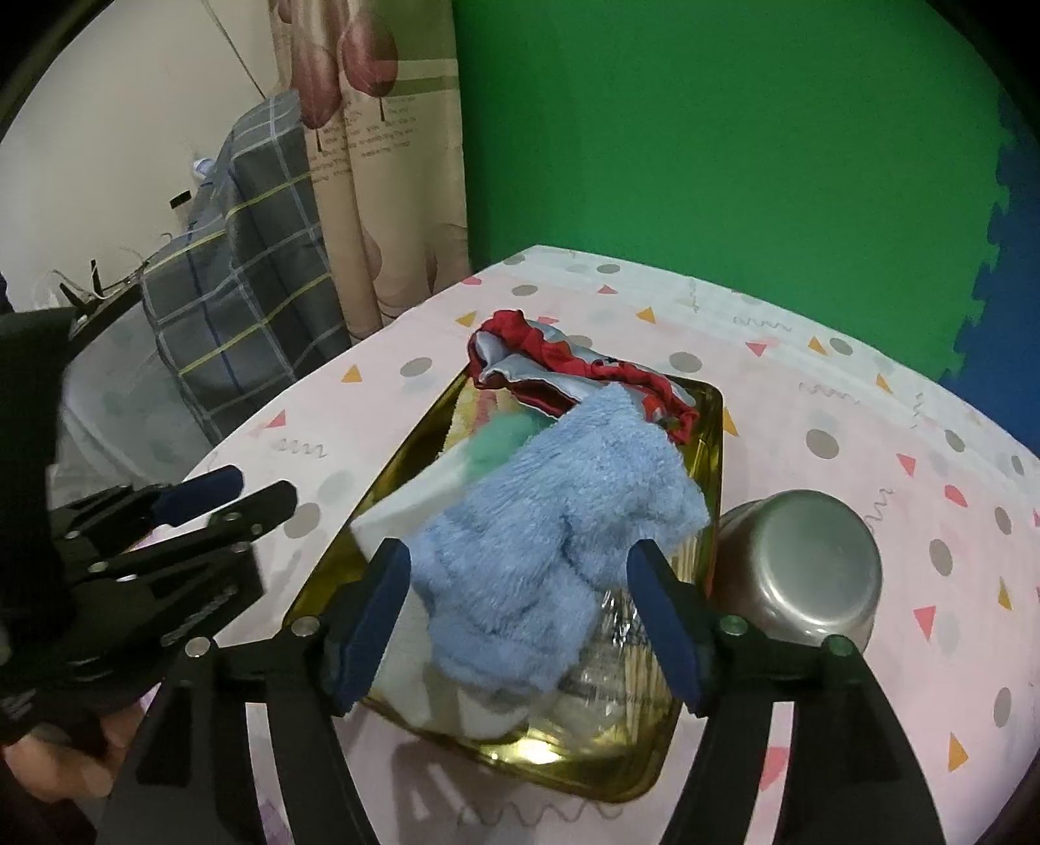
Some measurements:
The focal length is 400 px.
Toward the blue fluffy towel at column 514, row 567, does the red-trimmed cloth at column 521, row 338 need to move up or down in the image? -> down
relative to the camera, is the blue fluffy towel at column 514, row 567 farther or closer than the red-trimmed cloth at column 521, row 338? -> closer
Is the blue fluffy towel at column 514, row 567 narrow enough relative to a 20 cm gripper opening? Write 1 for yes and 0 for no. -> 1
